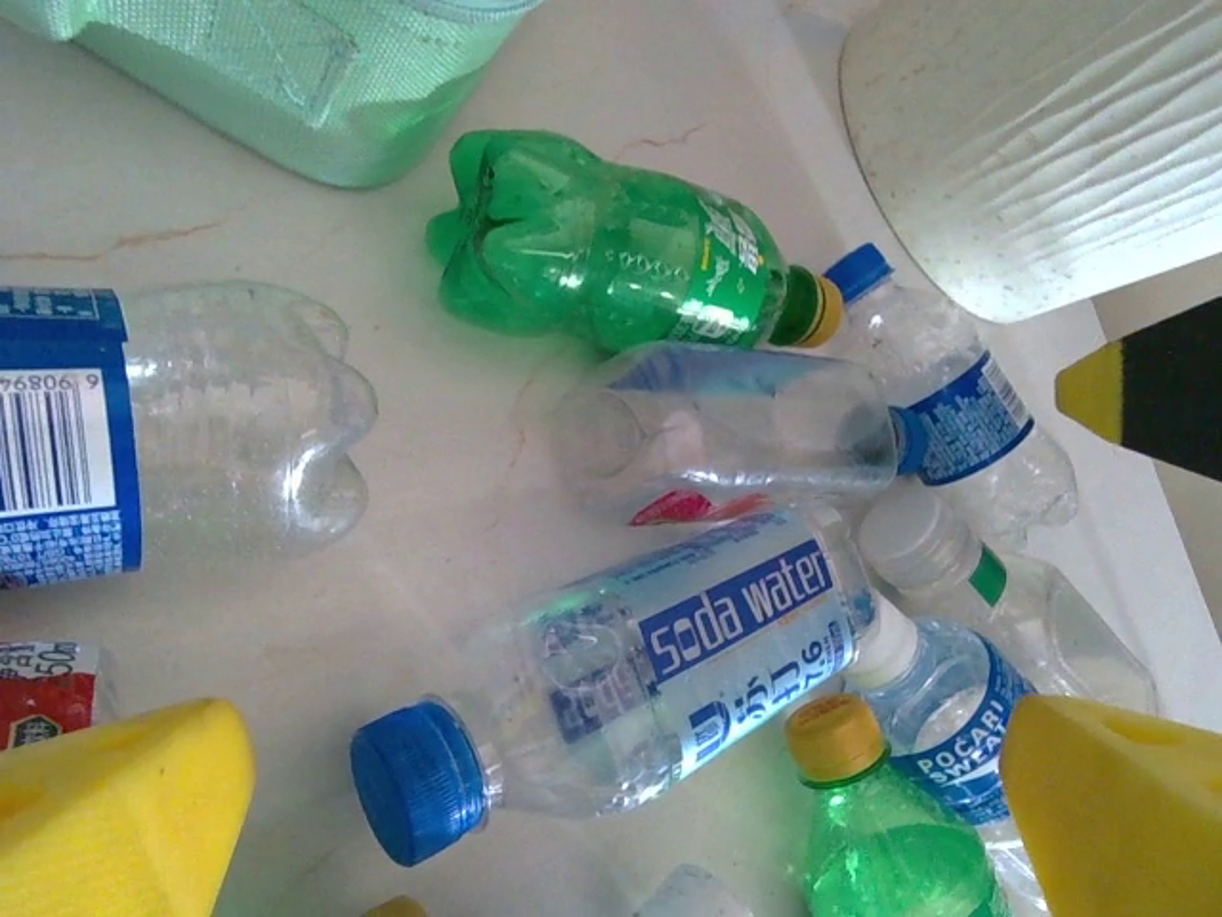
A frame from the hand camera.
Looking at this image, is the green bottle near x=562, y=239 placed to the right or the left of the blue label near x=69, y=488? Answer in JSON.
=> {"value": "right"}
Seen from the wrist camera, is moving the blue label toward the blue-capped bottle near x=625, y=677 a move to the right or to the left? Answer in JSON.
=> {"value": "right"}
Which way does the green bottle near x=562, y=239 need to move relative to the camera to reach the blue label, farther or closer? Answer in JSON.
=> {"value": "closer"}
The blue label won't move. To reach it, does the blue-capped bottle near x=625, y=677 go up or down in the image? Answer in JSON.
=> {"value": "up"}
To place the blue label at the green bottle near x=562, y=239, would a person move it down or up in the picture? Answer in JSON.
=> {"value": "up"}
